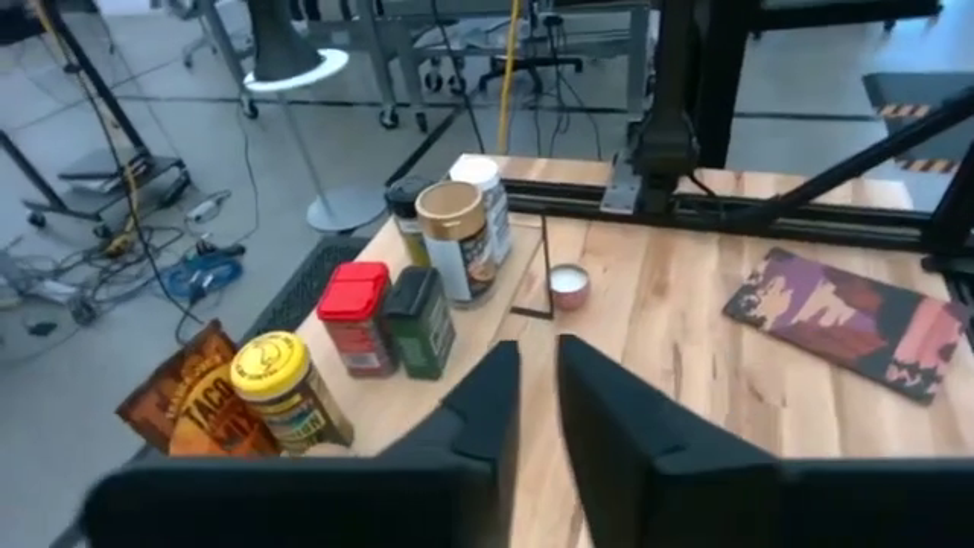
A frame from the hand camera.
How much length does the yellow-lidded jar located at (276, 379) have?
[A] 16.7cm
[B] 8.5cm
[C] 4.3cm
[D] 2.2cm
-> [B]
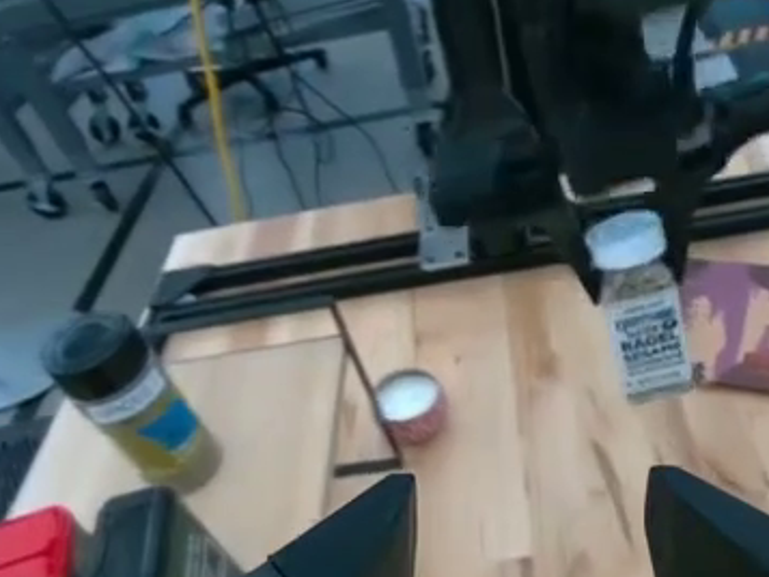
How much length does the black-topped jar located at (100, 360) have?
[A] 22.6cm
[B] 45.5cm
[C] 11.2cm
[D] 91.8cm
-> [C]
